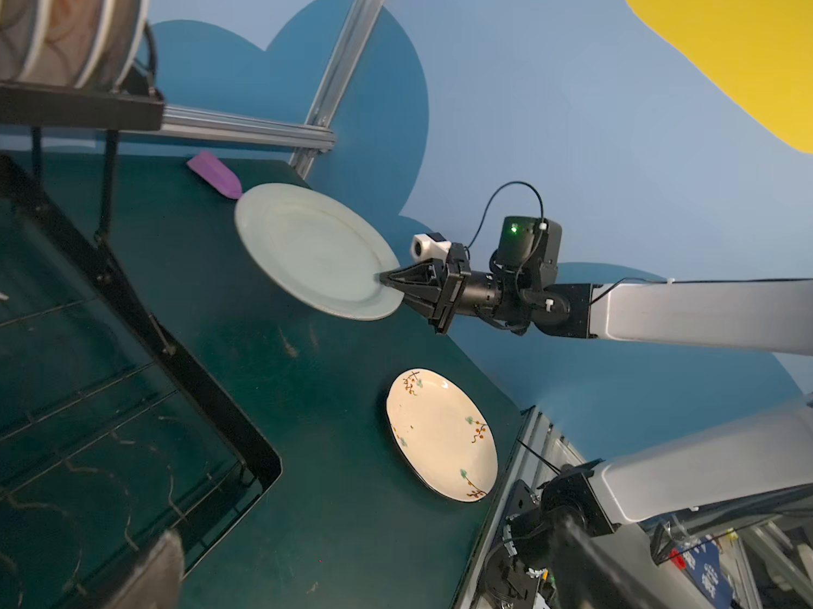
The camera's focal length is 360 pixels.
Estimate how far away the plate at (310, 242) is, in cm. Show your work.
True size ≈ 21.0 cm
Edge pixels: (240, 198), (399, 304)
Size in pixels = √((399 - 240)² + (304 - 198)²) = 191 px
Depth = focal length × true size / size in pixels = 360 × 21.0 / 191 = 39.6 cm
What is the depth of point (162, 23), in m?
0.47
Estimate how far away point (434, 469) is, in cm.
49.3
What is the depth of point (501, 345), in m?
0.76
